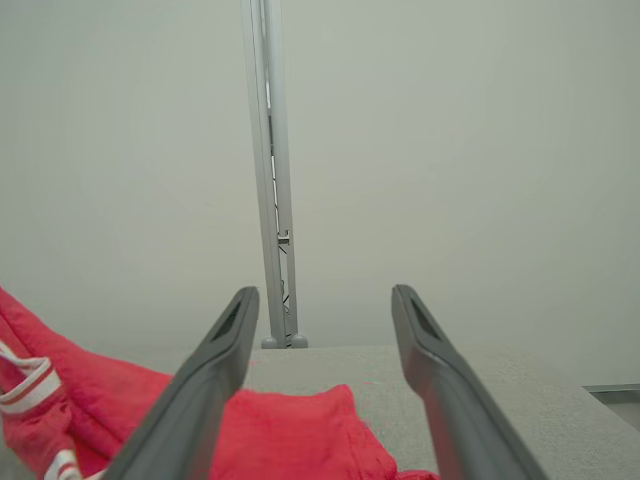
| lens-to-point at 23,238 distance | 714 mm |
| the point at 1,131 z distance from camera | 674 mm |
| depth reading for the point at 247,178 | 702 mm |
| the red cloth at 288,427 depth | 297 mm |
| camera-nearest of the point at 145,147 and the point at 326,362 | the point at 326,362 |
| depth at the point at 23,273 | 728 mm |
| the point at 58,118 camera distance | 673 mm |
